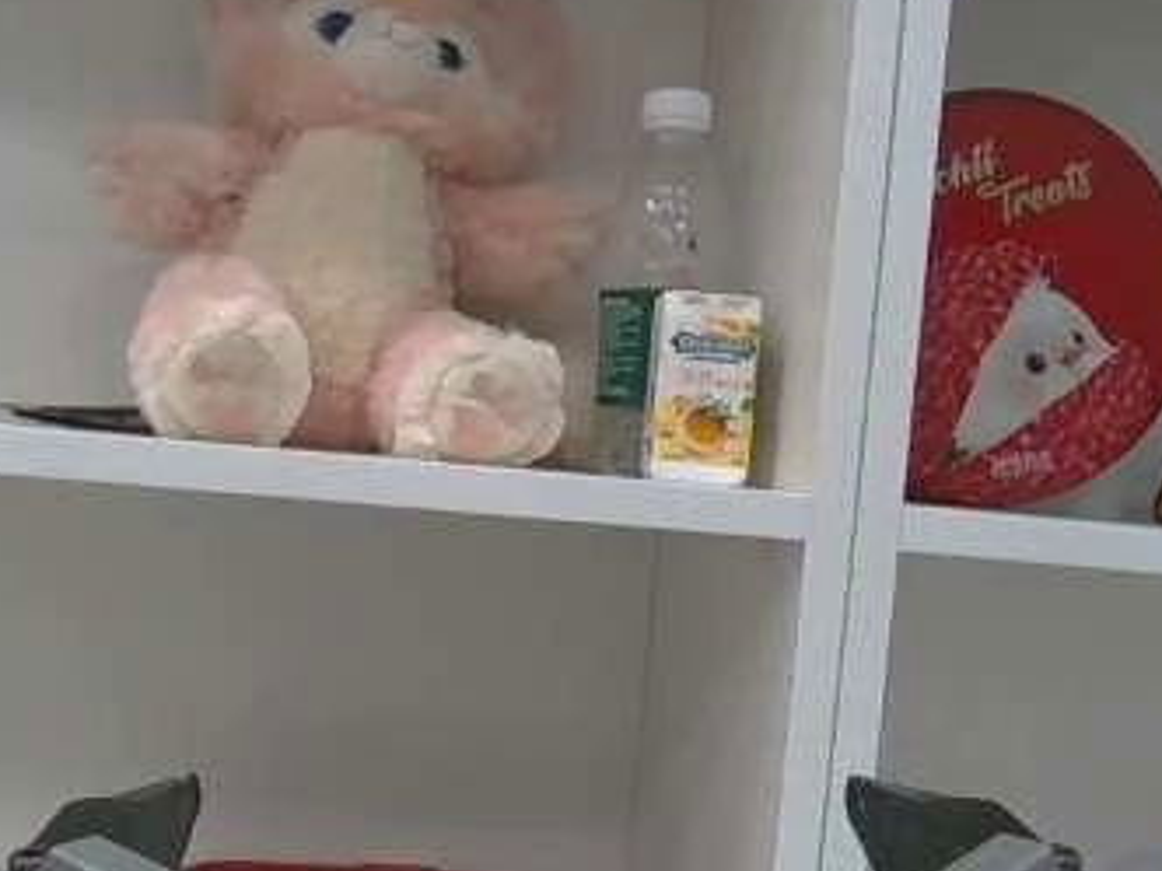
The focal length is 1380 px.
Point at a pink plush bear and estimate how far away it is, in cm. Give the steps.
Pixel: (362, 197)
Opposite edges: (99, 164), (573, 205)
Span in pixels = √((573 − 99)² + (205 − 164)²) = 476 px
Real span ≈ 21.9 cm
Distance = focal length × real span ÷ span in pixels = 1380 × 21.9 ÷ 476 = 63.5 cm
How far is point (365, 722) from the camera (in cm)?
75.0
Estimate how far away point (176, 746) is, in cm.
74.1
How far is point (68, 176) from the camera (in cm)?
72.3
